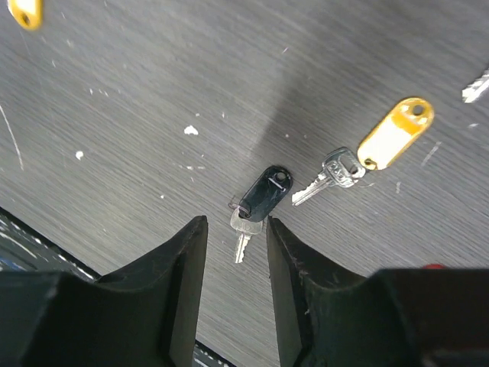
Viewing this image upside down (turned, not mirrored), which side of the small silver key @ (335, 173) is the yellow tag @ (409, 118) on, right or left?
left
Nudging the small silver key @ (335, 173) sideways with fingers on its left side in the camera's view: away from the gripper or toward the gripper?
away from the gripper
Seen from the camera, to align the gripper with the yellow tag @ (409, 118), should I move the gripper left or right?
right
